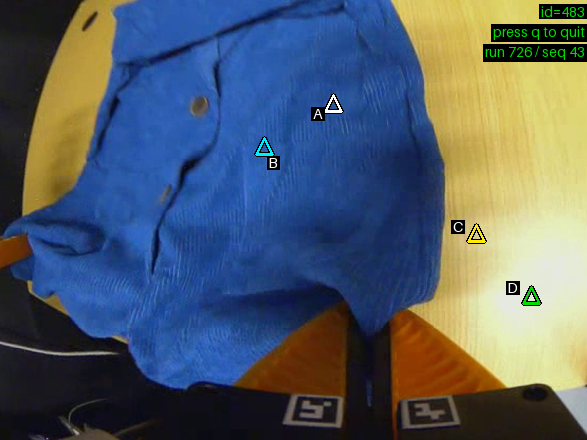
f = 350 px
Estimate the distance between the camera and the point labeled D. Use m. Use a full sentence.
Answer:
The point labeled D appears at a camera distance of 0.193 meters.
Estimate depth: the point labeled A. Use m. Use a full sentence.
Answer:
The point labeled A has a depth from the camera of 0.255 meters.
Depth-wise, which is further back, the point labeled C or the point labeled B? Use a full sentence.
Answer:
Between the point labeled C and the point labeled B, the greater distance from the camera belongs to the point labeled B.
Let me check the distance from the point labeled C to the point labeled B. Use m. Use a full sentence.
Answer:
Taking depth into account, the point labeled C and the point labeled B are 0.186 meters apart.
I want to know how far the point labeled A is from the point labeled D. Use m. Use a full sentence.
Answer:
The estimated distance from the point labeled D to the point labeled A is 0.228 meters.
